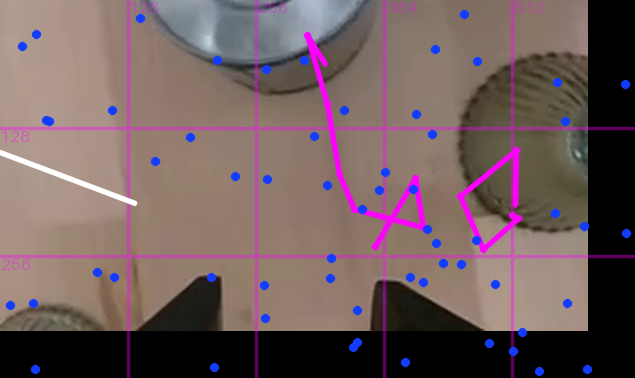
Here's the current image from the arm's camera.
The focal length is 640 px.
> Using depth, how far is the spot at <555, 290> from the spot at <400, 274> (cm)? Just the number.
6.0
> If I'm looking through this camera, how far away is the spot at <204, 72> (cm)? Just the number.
26.8
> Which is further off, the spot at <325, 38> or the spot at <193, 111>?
spot at <193, 111>
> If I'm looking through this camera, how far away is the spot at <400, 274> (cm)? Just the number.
26.3
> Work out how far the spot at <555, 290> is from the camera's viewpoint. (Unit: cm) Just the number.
25.8
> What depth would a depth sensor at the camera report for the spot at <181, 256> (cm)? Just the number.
27.0
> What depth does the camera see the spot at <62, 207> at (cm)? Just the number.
27.4
